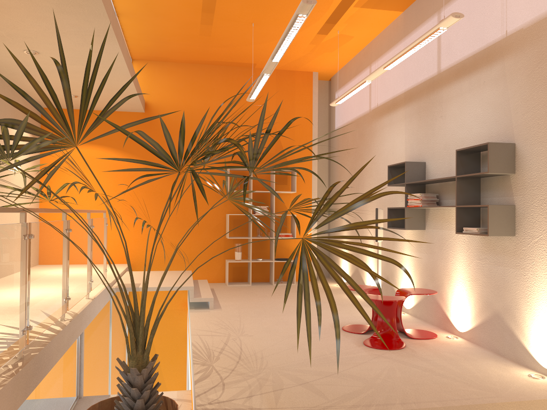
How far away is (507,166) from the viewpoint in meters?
4.00

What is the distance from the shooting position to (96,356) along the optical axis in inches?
205

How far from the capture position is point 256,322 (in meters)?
5.33

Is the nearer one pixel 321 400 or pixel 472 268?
pixel 321 400

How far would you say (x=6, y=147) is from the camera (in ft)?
6.97

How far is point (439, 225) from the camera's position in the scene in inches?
204

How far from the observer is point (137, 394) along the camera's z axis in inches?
113

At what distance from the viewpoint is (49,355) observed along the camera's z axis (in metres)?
3.18

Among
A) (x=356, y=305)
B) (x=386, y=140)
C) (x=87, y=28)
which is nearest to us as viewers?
(x=356, y=305)

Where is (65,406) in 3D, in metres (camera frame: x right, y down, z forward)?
(-1.68, 1.63, 3.83)

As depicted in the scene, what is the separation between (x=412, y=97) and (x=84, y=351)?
4.64 meters

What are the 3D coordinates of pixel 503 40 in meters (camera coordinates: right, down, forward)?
(2.03, -1.45, 4.18)

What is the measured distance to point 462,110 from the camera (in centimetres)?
479

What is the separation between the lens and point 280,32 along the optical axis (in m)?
6.86

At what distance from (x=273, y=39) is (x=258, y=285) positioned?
400 cm

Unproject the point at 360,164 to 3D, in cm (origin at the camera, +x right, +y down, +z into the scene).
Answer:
(138, -64, 754)

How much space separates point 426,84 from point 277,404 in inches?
160

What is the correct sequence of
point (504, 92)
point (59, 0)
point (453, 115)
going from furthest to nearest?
point (453, 115) → point (504, 92) → point (59, 0)

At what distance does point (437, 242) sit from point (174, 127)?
4.95 meters

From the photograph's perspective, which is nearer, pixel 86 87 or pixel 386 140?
pixel 86 87

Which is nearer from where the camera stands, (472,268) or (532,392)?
(532,392)

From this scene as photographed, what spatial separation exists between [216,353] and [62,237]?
5.32 feet

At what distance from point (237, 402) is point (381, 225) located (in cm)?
371
